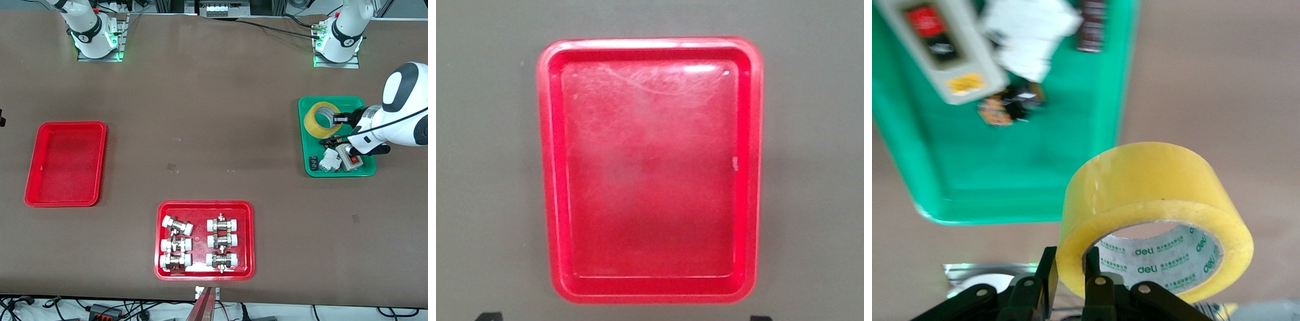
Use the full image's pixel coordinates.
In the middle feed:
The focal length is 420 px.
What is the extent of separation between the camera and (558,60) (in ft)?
1.657

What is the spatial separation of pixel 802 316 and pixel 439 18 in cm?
61.3

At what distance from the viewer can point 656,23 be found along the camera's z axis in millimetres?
511

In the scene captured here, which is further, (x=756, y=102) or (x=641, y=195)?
(x=641, y=195)

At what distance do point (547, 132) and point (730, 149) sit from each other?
0.228 m

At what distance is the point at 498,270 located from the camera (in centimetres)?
57.4

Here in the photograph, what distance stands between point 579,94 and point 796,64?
27.1cm

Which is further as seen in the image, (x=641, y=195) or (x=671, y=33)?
(x=641, y=195)

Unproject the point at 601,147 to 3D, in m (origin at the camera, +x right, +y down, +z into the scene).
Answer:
(-0.061, -0.016, 0.538)

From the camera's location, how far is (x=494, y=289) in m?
0.579

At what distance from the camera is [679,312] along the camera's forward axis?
1.881 feet

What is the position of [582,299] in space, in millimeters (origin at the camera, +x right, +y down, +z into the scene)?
(-88, 181, 544)

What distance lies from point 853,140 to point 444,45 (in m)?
0.528

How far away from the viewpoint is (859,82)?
511 millimetres

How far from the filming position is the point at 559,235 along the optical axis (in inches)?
21.09

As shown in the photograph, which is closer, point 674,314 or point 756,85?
point 756,85

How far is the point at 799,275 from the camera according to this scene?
1.826 ft
